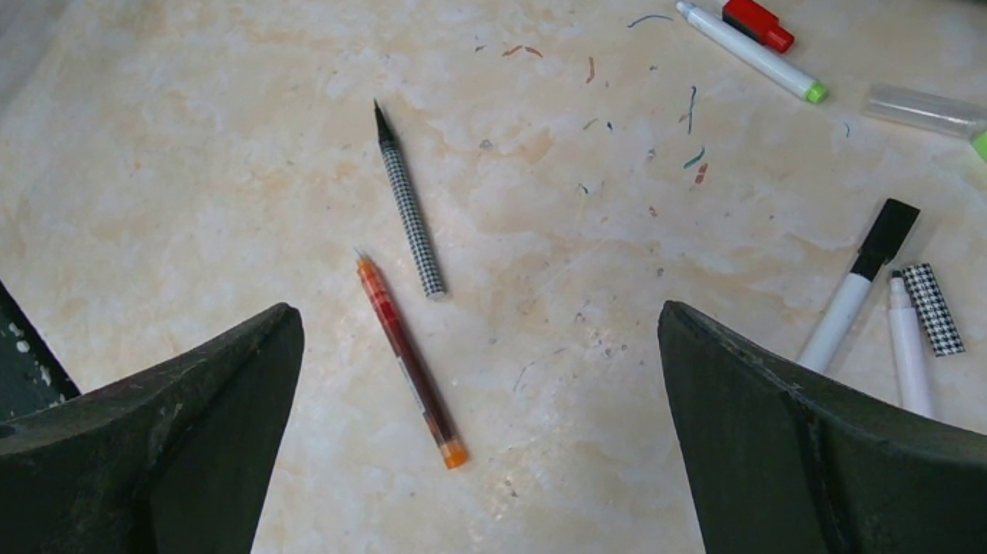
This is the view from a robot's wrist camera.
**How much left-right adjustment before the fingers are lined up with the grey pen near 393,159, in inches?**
left by 2.0 inches

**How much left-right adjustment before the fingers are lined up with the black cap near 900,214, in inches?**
right by 6.4 inches

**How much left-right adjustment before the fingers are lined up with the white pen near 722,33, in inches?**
right by 4.3 inches

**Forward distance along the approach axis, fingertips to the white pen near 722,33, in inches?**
6.9 inches

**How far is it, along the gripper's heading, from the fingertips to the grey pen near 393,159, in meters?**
0.164 meters

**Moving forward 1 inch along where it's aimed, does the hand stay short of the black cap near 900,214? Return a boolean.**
true

